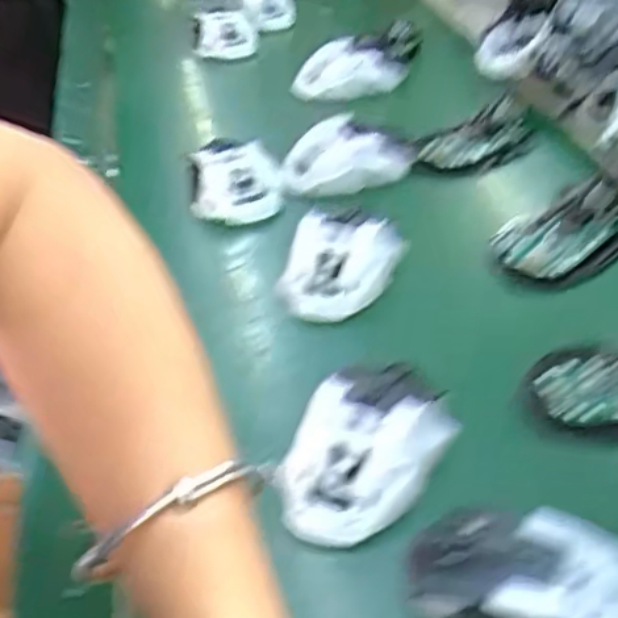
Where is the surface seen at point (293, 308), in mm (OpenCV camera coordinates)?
(-10, 0, 517)

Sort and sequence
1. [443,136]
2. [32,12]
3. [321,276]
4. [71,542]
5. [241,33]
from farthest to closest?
1. [32,12]
2. [241,33]
3. [443,136]
4. [321,276]
5. [71,542]

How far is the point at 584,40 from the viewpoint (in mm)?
753

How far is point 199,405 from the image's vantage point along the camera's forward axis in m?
0.255

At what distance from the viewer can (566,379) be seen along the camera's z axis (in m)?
0.440

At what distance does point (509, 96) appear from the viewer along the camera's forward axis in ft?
2.359

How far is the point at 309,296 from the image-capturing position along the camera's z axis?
1.707 ft

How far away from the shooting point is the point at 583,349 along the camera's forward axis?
459mm

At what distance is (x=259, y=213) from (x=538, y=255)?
20.5 centimetres

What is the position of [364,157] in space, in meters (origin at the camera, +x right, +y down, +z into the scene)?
(0.043, -0.118, 0.639)

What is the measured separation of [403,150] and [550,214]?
147mm

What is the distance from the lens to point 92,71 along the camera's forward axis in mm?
979

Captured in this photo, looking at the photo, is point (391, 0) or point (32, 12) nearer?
point (391, 0)

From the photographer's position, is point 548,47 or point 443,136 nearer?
point 443,136

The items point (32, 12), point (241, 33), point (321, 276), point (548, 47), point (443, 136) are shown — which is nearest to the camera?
point (321, 276)

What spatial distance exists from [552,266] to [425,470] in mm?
199

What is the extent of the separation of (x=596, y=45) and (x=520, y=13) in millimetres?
155

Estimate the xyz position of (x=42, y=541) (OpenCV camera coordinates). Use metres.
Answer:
(-0.125, 0.109, 0.373)

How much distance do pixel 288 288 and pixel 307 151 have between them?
16.3 cm

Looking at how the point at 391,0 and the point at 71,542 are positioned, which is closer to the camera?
the point at 71,542

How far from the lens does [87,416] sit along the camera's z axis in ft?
0.836

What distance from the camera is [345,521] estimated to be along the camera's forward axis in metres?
0.376

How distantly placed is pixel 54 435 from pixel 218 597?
0.086m
